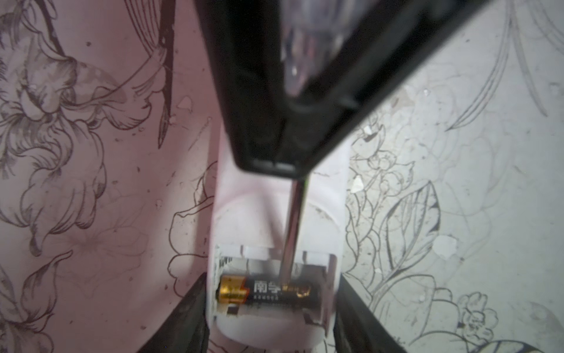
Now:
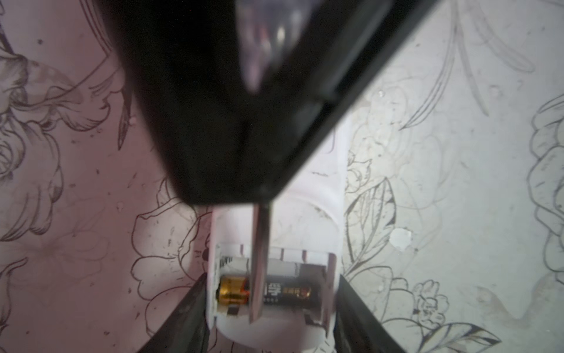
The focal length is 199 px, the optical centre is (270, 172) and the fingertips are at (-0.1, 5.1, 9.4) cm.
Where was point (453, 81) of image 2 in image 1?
[507, 79]
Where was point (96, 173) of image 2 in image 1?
[137, 171]
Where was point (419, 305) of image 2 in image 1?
[464, 318]
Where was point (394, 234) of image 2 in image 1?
[438, 241]
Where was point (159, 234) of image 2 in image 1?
[195, 233]
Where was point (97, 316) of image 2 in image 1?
[135, 310]
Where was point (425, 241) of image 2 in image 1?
[472, 250]
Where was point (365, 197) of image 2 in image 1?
[407, 201]
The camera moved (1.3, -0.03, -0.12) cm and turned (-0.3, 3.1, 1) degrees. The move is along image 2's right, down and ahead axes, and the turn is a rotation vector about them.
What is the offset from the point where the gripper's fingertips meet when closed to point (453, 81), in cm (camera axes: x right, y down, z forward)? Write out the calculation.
In image 1: (507, 79)
Lens distortion: small
With the camera's turn undone = (507, 79) rotated by (0.3, -3.1, -1) degrees = (482, 79)
Disparity in x = 482 − 453 = 29 px
Pixels from centre = 482 − 270 = 212 px
Depth = (focal length × move right − pixels from centre × move ahead) ÷ disparity = (199 × 1.3 − 212 × (-0.12)) ÷ 29 = (258.7 − (-25.44)) ÷ 29 = 284.14 ÷ 29 = 9.8 cm
Right of the camera ≈ 9.1 cm
Down from the camera ≈ -4.2 cm
From the fingertips = (right, down, depth) − fingertips = (9.1, -4.2, 9.8) − (-0.1, 5.1, 9.4) = (9.2, -9.3, 0.4) cm
Between the fingers? no
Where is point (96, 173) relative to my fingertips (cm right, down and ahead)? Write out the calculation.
In image 1: (137, 171)
Lens distortion: small
With the camera's turn undone = (137, 171) rotated by (0.3, -3.1, -1) degrees = (121, 172)
Disparity in x = 121 − 96 = 25 px
Pixels from centre = 121 − 270 = -149 px
Depth = (focal length × move right − pixels from centre × move ahead) ÷ disparity = (199 × 1.3 − (-149) × (-0.12)) ÷ 25 = (258.7 − 17.88) ÷ 25 = 240.82 ÷ 25 = 9.6 cm
Right of the camera = (x − centre x) × depth ÷ focal length = (96 − 270) × 9.6 ÷ 199 = -8.4 cm
Down from the camera = (y − centre y) × depth ÷ focal length = (173 − 172) × 9.6 ÷ 199 = 0.0 cm
From the fingertips = (right, down, depth) − fingertips = (-8.4, 0.0, 9.6) − (-0.1, 5.1, 9.4) = (-8.3, -5.1, 0.2) cm
Between the fingers? no
